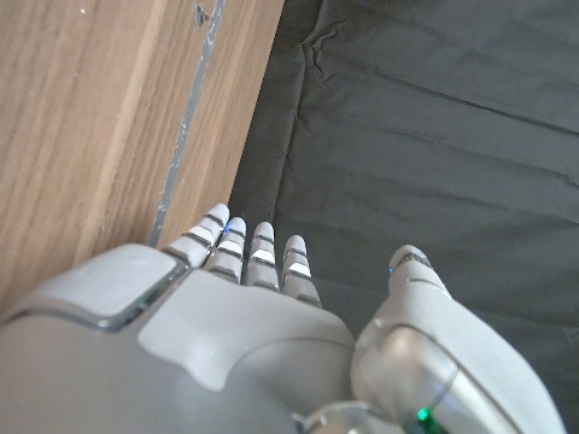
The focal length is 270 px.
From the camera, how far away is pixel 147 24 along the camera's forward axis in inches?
6.21

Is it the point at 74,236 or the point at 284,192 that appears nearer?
the point at 74,236

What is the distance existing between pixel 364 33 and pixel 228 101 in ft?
1.118

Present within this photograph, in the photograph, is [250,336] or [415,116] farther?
[415,116]

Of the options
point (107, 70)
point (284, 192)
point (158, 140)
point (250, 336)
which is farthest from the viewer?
point (284, 192)

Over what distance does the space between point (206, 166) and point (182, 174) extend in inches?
2.58

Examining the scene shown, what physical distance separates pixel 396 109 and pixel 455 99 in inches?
4.62

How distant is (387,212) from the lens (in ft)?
1.704

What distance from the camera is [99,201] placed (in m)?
0.156

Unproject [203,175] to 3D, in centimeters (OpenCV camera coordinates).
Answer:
(-10.3, -4.6, 32.1)

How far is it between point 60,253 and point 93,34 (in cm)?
9.9

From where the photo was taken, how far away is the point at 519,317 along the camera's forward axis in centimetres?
52.7

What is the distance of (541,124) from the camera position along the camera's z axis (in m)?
0.532

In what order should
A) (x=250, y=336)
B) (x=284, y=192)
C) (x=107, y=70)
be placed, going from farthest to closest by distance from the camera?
(x=284, y=192) > (x=107, y=70) > (x=250, y=336)

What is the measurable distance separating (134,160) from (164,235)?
0.313ft

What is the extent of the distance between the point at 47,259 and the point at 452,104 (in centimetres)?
62.8

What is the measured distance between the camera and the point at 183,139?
243 mm

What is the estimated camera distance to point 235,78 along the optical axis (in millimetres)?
349

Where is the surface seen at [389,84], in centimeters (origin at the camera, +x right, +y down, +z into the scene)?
(19.0, -23.3, 52.2)

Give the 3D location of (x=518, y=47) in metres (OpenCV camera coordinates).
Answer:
(0.444, -0.304, 0.534)

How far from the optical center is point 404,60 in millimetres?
524

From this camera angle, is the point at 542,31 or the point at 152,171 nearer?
the point at 152,171

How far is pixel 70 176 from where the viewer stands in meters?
0.131
